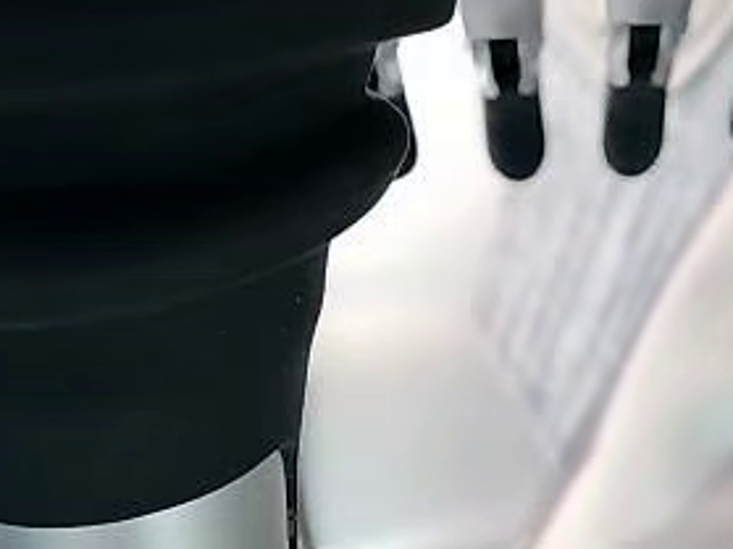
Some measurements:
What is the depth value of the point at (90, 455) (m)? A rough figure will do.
0.06 m
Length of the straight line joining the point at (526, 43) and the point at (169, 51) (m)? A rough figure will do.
0.11 m
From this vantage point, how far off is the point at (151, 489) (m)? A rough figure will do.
0.06 m
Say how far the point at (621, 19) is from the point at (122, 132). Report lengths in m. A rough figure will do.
0.12 m
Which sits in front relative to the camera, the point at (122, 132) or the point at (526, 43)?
the point at (122, 132)
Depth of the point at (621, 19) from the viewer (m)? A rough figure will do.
0.15 m
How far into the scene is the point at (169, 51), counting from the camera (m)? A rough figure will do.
0.05 m
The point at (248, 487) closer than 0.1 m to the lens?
yes
